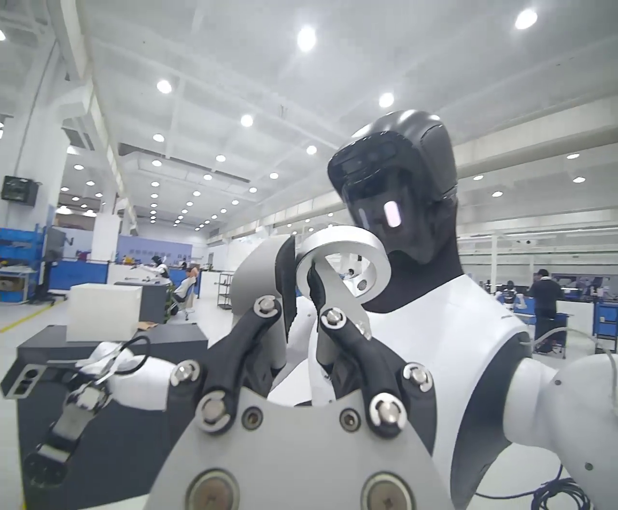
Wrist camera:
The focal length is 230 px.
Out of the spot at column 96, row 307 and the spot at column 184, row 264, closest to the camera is the spot at column 96, row 307.
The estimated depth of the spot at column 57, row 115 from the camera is 3.89 m.
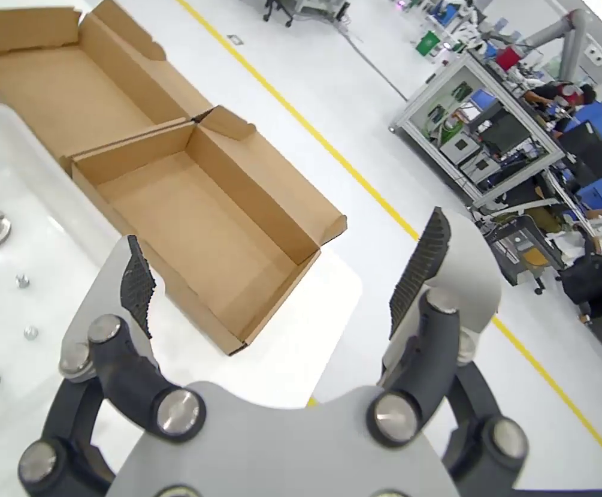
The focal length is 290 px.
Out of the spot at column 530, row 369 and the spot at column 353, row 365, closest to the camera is the spot at column 353, row 365.
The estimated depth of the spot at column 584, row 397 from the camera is 2.58 m.
